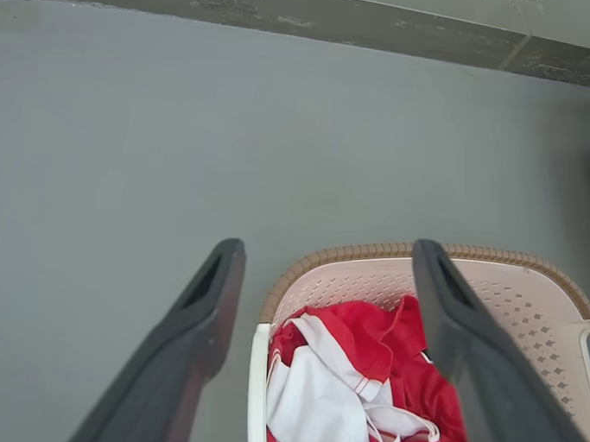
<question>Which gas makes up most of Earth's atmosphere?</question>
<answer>Nitrogen</answer>
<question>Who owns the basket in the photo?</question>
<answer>Can't tell from the photo.</answer>
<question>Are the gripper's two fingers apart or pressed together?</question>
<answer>Apart</answer>
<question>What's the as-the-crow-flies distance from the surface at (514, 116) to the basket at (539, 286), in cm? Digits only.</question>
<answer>34.8</answer>
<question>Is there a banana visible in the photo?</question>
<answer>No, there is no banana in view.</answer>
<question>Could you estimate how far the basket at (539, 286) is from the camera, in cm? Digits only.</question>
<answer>35.3</answer>
